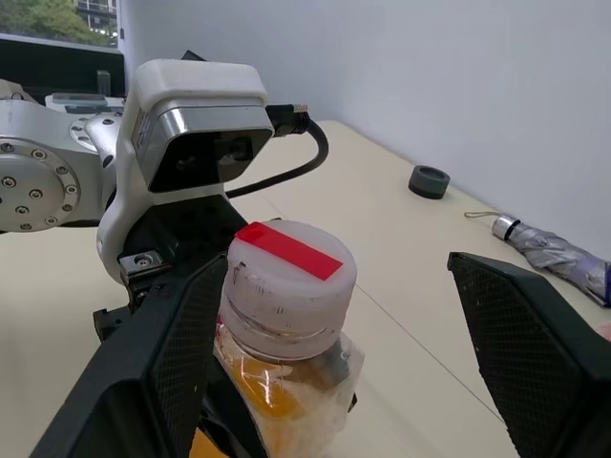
Operator: Compute the norm of the vector from the surface at (355, 364) to the surface at (178, 203).
Robot: About 100mm.
Operator: Compute the norm of the vector from the surface at (230, 387) to the surface at (386, 130).
Robot: About 799mm.
Operator: Compute the norm of the vector from the surface at (307, 380) to the surface at (544, 330).
Robot: About 74mm.
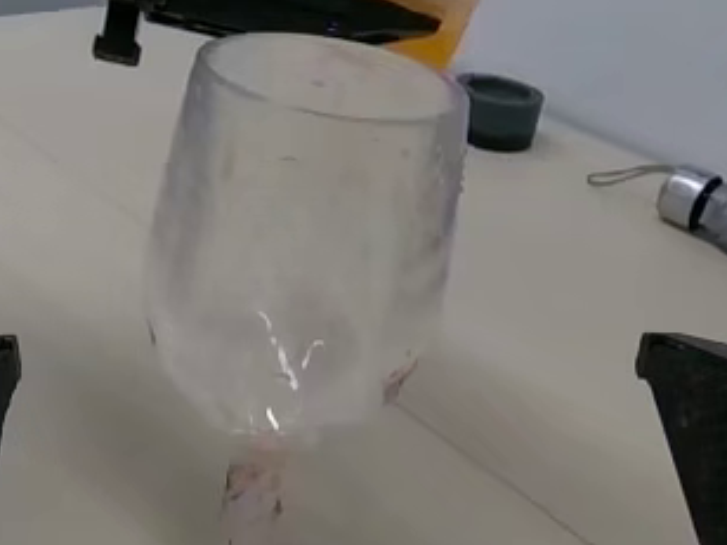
Operator: Compute the norm of the vector from the surface at (683, 244) to the surface at (199, 189).
Robot: About 459mm.
Operator: Compute the norm of the vector from the surface at (673, 211) to the surface at (234, 383).
Robot: About 458mm.
Operator: Compute the norm of the vector from the surface at (459, 501) to the surface at (359, 489).
Robot: About 37mm.
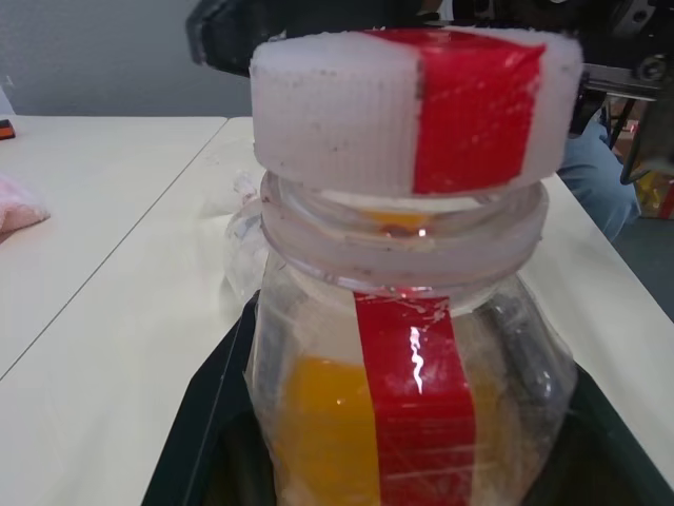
Operator: Compute the norm of the vector from the surface at (13, 109) to the surface at (223, 406).
Robot: About 910mm.
Operator: Compute the norm of the vector from the surface at (475, 132) to the surface at (72, 366).
Robot: About 262mm.
Operator: Compute the norm of the vector from the surface at (211, 217) to the surface at (12, 217).
Robot: About 174mm.
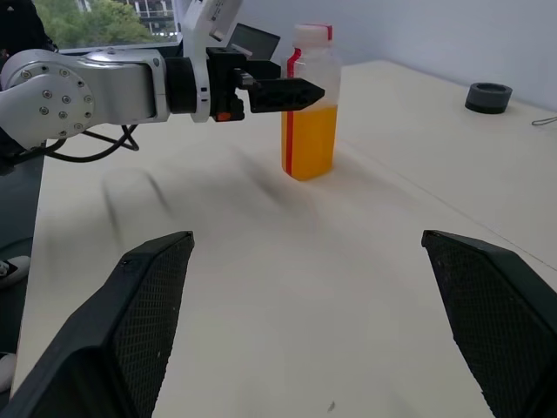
Operator: Compute the norm of the vector from the surface at (293, 127) to the surface at (155, 312).
Robot: About 328mm.
Operator: Compute the norm of the vector from the surface at (506, 289) to the surface at (327, 60).
Robot: About 330mm.
Operator: Compute the norm of the vector from the surface at (352, 234) to the surface at (450, 307).
Robot: About 231mm.
